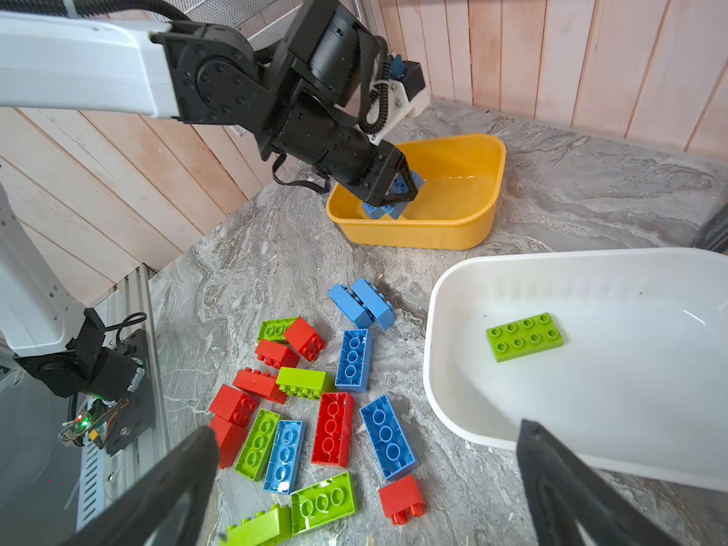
### What's the distance from my viewpoint to the point at (373, 366)? Round it. Use a full sentence.
The point at (373, 366) has a depth from the camera of 36 centimetres.

### Looking at this photo, what's the depth of the point at (634, 174)? Round it. Use a full sentence.
The picture puts the point at (634, 174) at a depth of 38 centimetres.

### need distance the point at (718, 68) to the point at (634, 174)
Round it. Use a full sentence.
The real-world distance between the point at (718, 68) and the point at (634, 174) is approximately 12 centimetres.

### Assess if the point at (718, 68) is at a larger distance from the camera than the point at (88, 116).
no

### How far from the camera would you say the point at (438, 337) is? Round it. Use a full sentence.
From the lens, the point at (438, 337) is about 30 centimetres away.

### Distance of the single green brick located at (525, 336) from the lens? Round it. Use a full sentence.
The single green brick located at (525, 336) sits 31 centimetres from the camera.

### how far away is the point at (595, 44) from the camera in this shot
Round it. Use a full sentence.
The estimated depth of the point at (595, 44) from the camera is 41 centimetres.

### what is distance between the single green brick located at (525, 336) and the point at (438, 337)
Round it. Use a full sentence.
As the crow flies, the single green brick located at (525, 336) to the point at (438, 337) is 9 centimetres.

